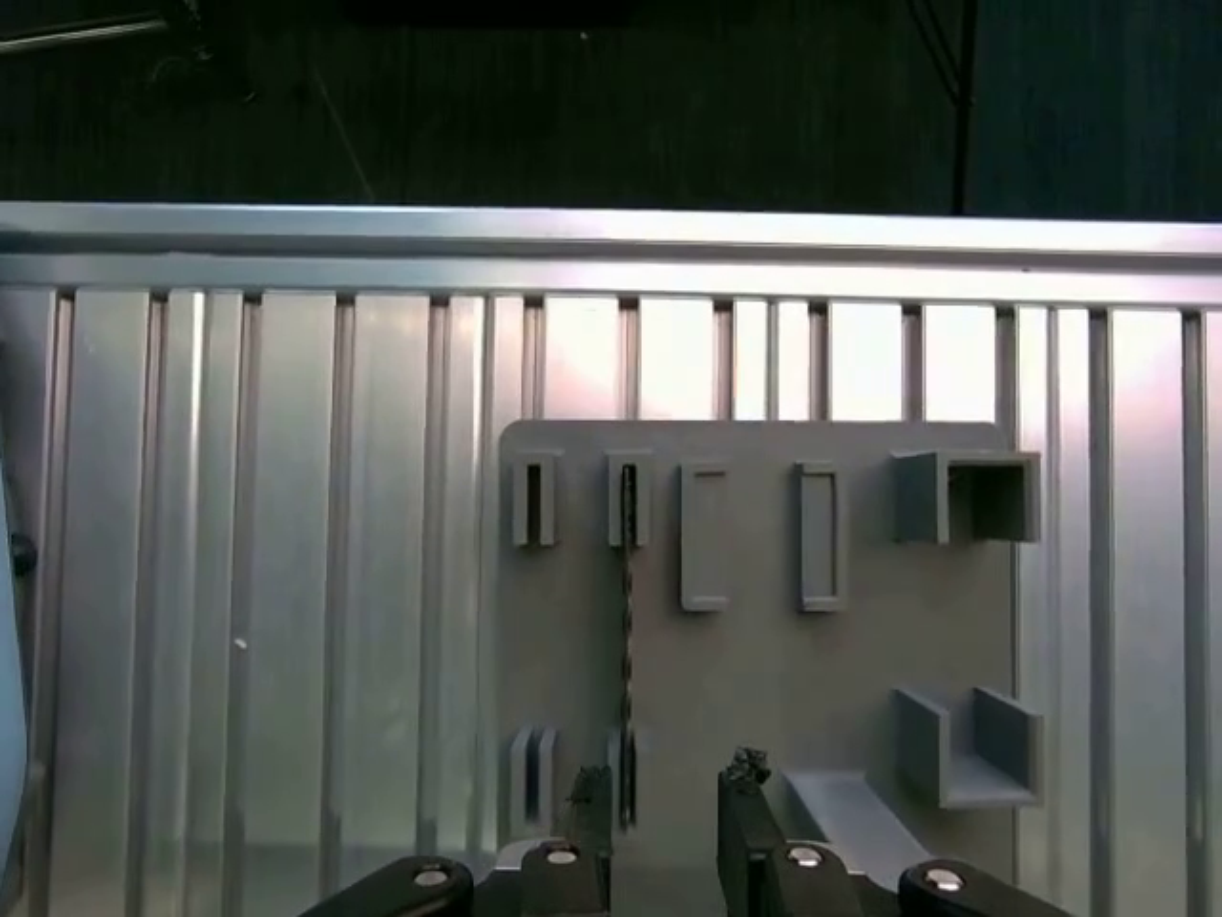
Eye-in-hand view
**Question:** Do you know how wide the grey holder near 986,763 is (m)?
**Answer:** 0.051 meters

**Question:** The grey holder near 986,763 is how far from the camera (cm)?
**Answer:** 28.7 centimeters

